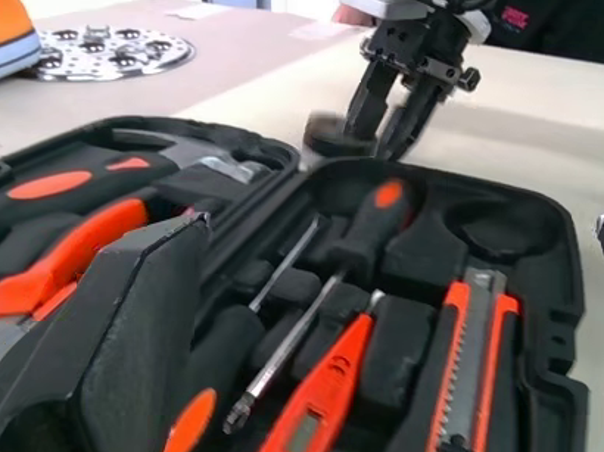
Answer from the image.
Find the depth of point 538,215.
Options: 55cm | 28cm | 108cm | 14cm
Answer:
28cm
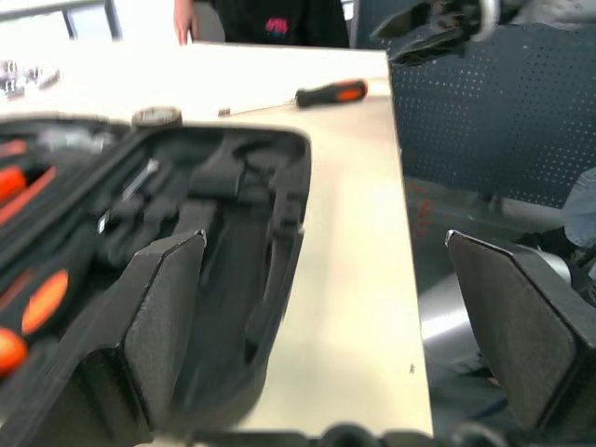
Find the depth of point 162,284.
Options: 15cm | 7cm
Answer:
7cm
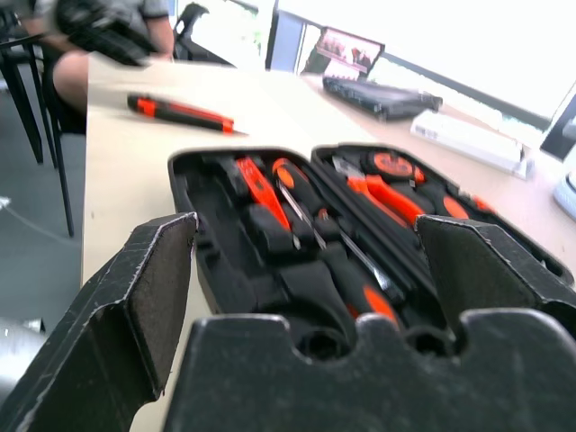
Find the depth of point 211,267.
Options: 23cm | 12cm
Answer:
23cm
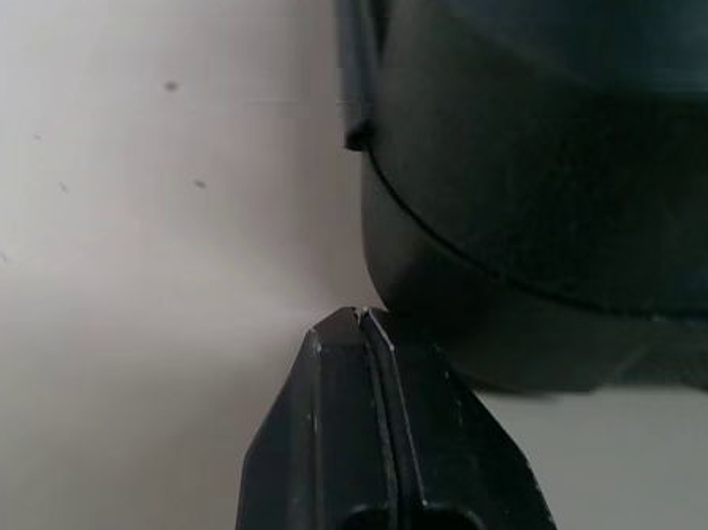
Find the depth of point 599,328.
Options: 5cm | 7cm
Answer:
7cm
